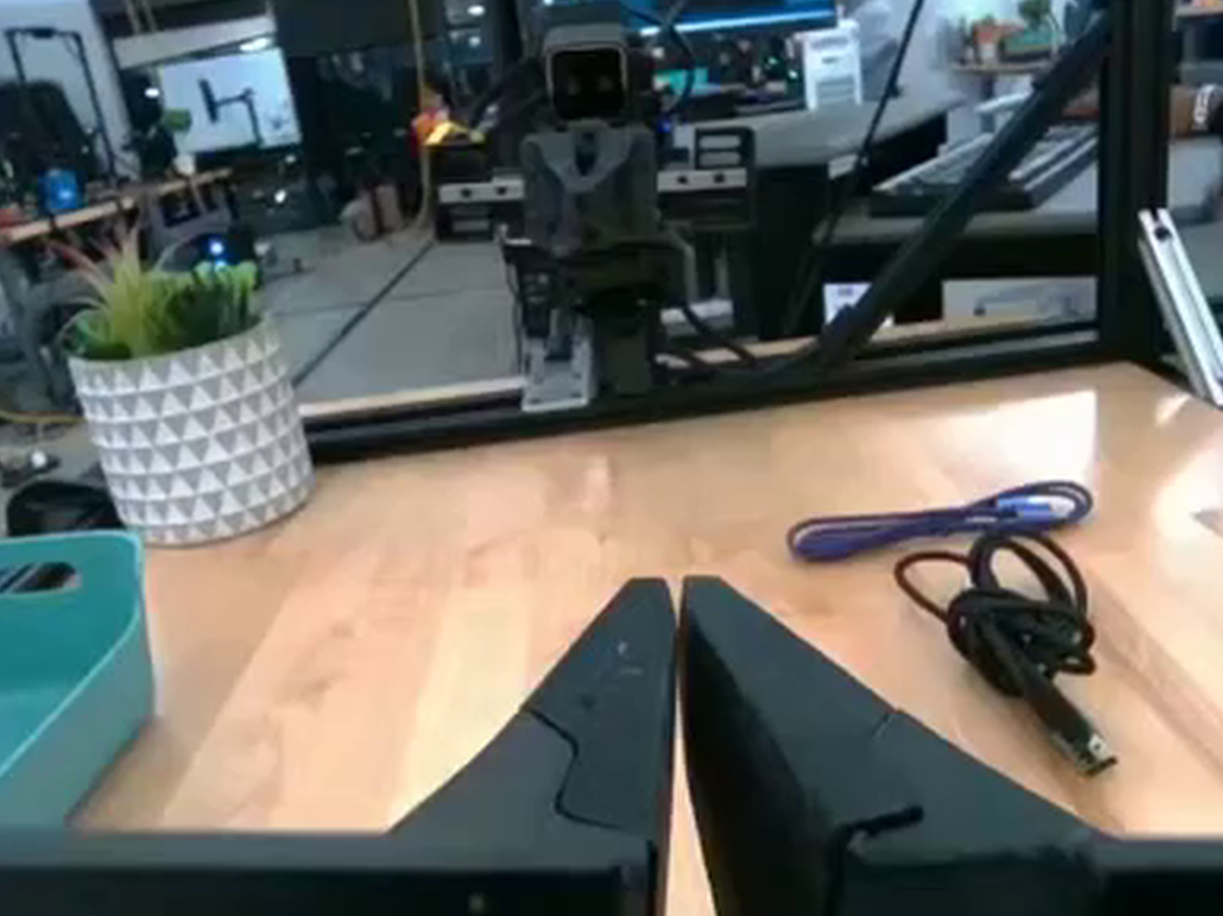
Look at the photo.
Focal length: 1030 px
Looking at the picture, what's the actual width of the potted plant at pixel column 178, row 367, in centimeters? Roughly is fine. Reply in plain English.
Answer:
The potted plant at pixel column 178, row 367 is roughly 12 cm across.
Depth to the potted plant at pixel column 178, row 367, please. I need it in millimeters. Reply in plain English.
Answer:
In this image, the depth of the potted plant at pixel column 178, row 367 is roughly 615 mm.
